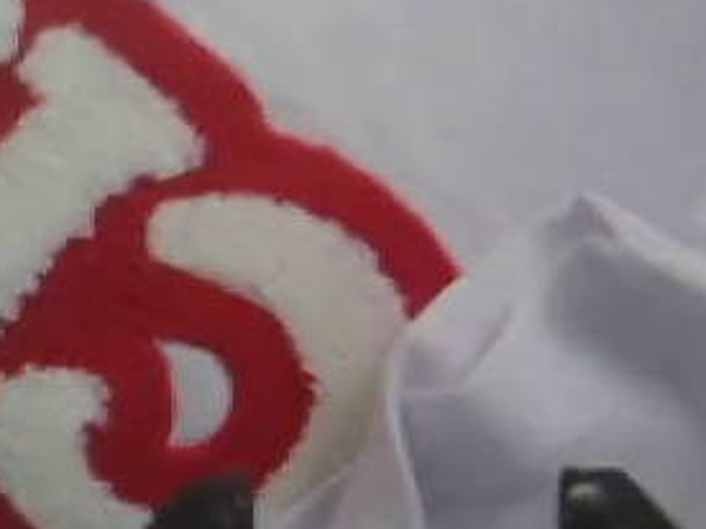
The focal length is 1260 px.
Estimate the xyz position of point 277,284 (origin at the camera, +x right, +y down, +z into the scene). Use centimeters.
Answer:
(-1.3, 0.3, 21.6)

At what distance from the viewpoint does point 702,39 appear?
207 millimetres

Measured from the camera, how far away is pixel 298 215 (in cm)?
21.5

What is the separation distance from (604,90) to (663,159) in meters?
0.015

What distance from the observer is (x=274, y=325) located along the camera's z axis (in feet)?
0.708

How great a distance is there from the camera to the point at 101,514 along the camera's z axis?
22.3 cm

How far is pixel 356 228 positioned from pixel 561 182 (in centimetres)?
3.5

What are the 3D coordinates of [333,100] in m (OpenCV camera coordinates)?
(-0.003, -0.028, 0.216)

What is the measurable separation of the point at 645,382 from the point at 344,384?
0.164 ft

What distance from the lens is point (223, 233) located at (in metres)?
0.218

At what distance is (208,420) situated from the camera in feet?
0.718

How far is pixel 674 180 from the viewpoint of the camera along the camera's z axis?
20.6 cm

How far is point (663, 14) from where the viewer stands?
20.7cm

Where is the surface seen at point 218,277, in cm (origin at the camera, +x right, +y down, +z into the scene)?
(-2.3, 0.2, 21.8)

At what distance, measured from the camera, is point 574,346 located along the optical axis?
205 millimetres

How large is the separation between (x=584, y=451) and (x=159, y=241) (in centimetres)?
8.0

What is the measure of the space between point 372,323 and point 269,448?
1.11 inches
